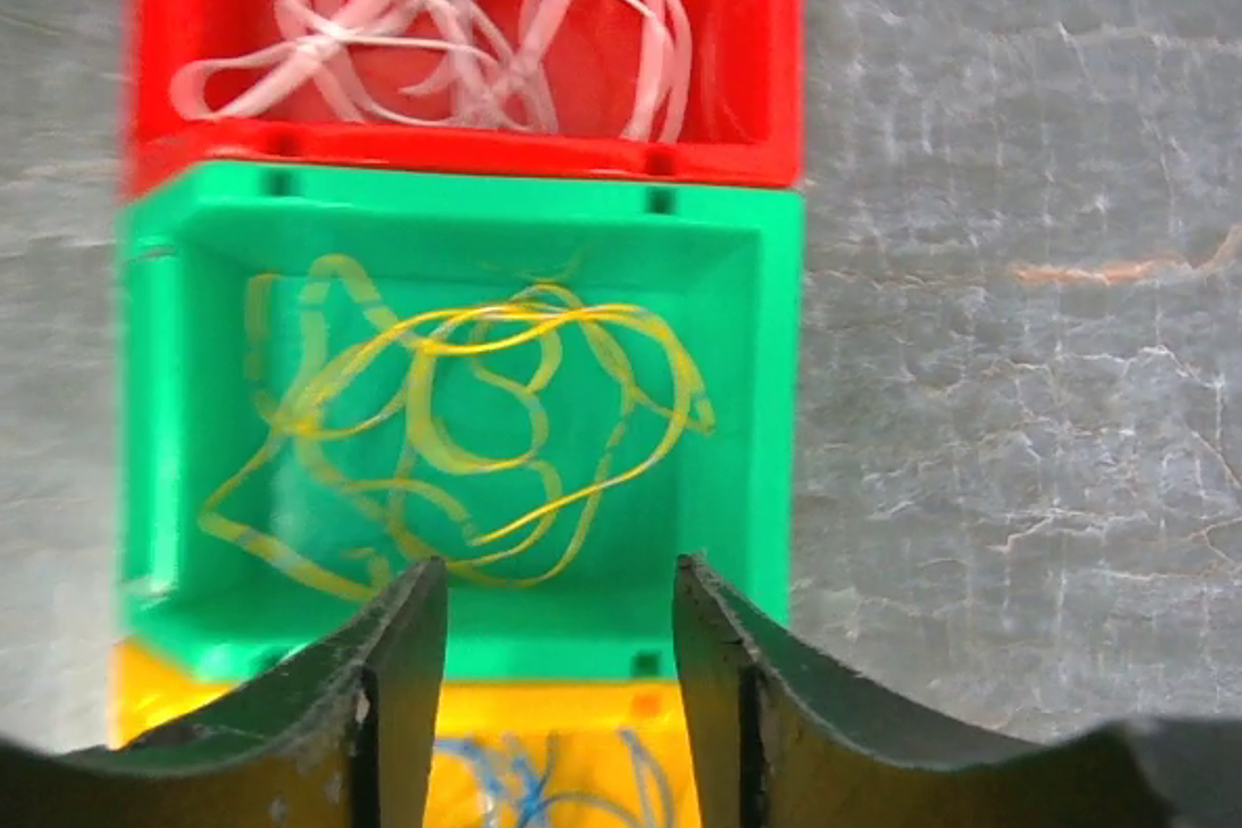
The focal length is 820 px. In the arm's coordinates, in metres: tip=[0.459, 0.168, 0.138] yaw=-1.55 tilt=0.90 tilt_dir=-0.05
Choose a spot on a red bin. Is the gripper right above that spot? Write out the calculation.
Red bin: pixel (743, 118)
Spot straight below the gripper: (526, 541)
Gap right in the image: about 0.052 m
Gap up in the image: about 0.110 m
Image right, in the arm's axes = (cos(yaw), sin(yaw)) = (cos(-1.55), sin(-1.55)) = (0.021, -1.000)
Image up, in the arm's axes = (-sin(yaw), cos(yaw)) = (1.000, 0.021)
Move = gap right * image right + gap up * image up = 0.052 * (0.021, -1.000) + 0.110 * (1.000, 0.021) = (0.111, -0.050) m
Target = tip + move = (0.459, 0.168) + (0.111, -0.050) = (0.570, 0.118) m
Length of the move = sqrt(0.111^2 + (-0.050)^2) = 0.122 m
Lined up (within 0.02 m)? 0.122 >= 0.02, so no
